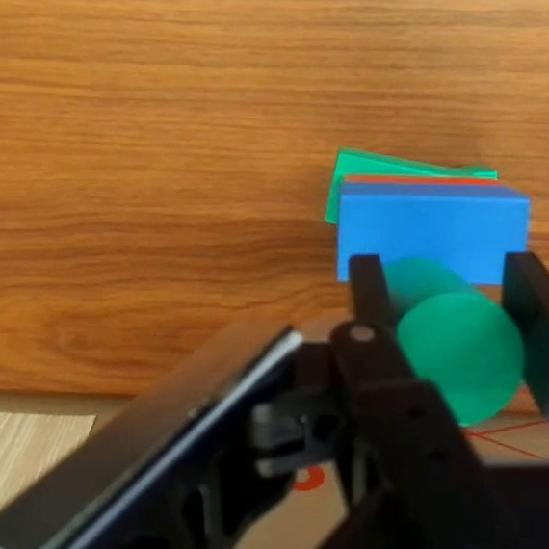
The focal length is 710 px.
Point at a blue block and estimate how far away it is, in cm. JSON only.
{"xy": [456, 224], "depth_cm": 22.3}
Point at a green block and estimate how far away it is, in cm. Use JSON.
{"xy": [357, 162], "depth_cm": 27.7}
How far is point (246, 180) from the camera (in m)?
0.338
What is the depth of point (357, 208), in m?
0.222
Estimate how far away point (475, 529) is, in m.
0.074
